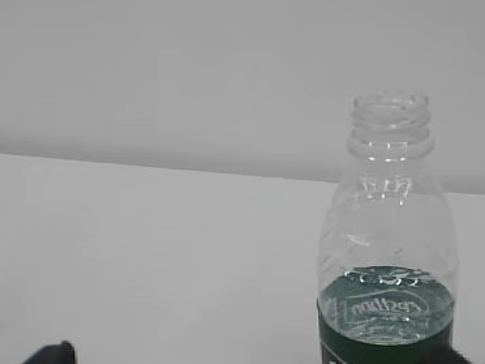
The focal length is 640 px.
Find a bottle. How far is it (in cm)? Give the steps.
Location: (387, 273)
Edge pixels: (318, 281), (456, 281)
Span in the image = 456 − 318 = 138 px
Real span ≈ 5.7 cm
Depth = focal length × real span / span in the image = 640 × 5.7 / 138 = 26.4 cm
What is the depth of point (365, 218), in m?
0.252
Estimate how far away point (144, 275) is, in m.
0.448
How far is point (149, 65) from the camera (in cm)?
56.3
